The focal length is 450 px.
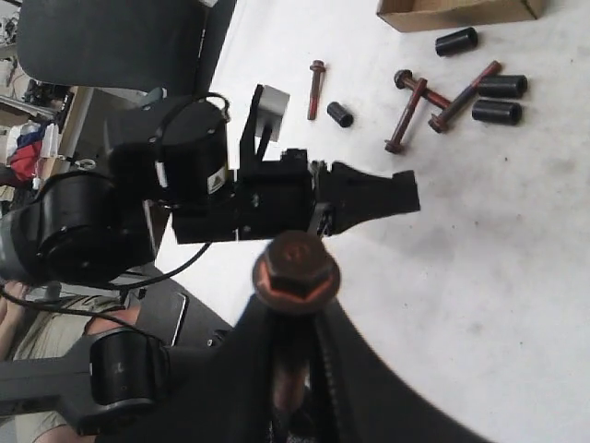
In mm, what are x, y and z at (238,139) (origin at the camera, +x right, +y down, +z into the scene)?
(-88, -96, 700)

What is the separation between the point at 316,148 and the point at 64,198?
0.31 meters

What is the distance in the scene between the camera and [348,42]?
21.68 inches

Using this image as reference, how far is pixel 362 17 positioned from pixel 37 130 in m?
1.82

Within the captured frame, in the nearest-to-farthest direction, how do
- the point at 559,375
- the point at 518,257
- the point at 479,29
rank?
1. the point at 559,375
2. the point at 518,257
3. the point at 479,29

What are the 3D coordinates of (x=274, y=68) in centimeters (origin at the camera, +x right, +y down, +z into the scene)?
(-3.1, -19.5, 66.6)

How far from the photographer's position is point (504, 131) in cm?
37.1

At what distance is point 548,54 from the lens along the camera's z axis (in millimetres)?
359

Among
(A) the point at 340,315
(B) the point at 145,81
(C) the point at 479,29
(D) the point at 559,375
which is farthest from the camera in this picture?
(B) the point at 145,81

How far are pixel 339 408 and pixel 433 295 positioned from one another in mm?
333

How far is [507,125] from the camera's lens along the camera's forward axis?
14.54 inches

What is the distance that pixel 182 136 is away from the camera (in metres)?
0.27

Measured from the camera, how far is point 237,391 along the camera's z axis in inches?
2.87

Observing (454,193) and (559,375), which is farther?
(454,193)

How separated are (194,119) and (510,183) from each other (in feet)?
0.81

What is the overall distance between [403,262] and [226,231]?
17.5 centimetres

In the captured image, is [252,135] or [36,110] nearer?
[252,135]

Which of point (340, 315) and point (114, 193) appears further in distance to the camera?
point (114, 193)

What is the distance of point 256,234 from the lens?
335mm

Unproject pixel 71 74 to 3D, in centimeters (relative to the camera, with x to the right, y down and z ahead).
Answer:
(-74.6, -42.4, 152.0)

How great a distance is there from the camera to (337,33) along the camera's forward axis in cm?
56.9

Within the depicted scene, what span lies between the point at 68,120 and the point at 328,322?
192.3 centimetres

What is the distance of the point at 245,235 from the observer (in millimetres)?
334
